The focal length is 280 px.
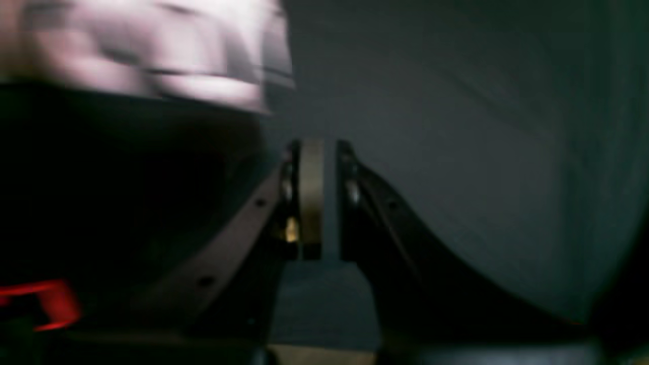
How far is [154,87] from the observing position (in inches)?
5.44

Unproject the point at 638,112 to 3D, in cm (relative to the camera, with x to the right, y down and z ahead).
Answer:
(29.6, -6.7, 25.6)

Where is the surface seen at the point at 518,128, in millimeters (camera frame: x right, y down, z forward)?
(152, -43, 217)

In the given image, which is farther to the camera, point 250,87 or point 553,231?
point 553,231

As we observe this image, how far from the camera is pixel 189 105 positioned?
146 millimetres

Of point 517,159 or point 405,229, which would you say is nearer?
point 405,229

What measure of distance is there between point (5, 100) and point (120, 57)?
0.176 feet

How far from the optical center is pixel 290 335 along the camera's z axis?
208 millimetres

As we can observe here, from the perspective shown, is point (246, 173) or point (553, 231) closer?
point (246, 173)

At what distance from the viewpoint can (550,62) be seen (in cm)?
20.9

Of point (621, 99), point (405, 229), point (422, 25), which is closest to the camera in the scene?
point (405, 229)

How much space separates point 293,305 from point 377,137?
0.133 meters

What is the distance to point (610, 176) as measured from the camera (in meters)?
0.268

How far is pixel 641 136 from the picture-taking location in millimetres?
267

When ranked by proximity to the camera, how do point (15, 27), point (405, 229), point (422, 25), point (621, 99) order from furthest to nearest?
1. point (621, 99)
2. point (422, 25)
3. point (15, 27)
4. point (405, 229)

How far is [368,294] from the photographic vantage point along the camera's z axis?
0.720 ft

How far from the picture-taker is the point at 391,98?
17.8cm

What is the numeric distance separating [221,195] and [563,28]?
271 mm

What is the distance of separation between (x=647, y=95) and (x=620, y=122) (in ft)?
0.132

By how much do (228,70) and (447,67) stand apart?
0.139 meters

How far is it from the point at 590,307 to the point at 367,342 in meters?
0.290

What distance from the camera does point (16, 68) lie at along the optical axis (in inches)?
4.74

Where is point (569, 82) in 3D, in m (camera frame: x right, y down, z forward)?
(0.195, -0.080, 0.220)
